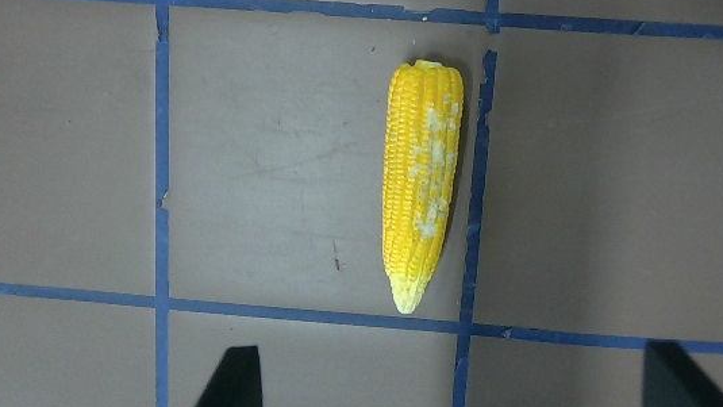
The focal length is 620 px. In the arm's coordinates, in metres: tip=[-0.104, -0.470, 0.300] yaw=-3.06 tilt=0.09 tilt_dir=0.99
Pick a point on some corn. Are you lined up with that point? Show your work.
Corn: at (426, 91)
Going straight down, the gripper lands at: (439, 147)
Error right in the image ≈ -0.009 m
Error up in the image ≈ 0.039 m
Image right, in the arm's axes = (cos(yaw), sin(yaw)) = (cos(-3.06), sin(-3.06)) = (-0.997, -0.082)
Image up, in the arm's axes = (-sin(yaw), cos(yaw)) = (0.082, -0.997)
Move = error right × image right + error up × image up = -0.009 × (-0.997, -0.082) + 0.039 × (0.082, -0.997) = (0.012, -0.038) m
New position = tip + move = (-0.104, -0.470) + (0.012, -0.038) = (-0.092, -0.508) m
Length of the move = √(0.012² + (-0.038)²) = 0.040 m
Lined up (within 0.02 m)? 0.040 ≥ 0.02, so no
